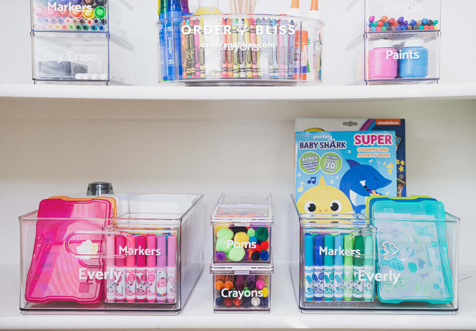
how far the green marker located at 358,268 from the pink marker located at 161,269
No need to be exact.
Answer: Approximately 0.4 metres.
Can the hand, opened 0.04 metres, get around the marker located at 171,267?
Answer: Yes.
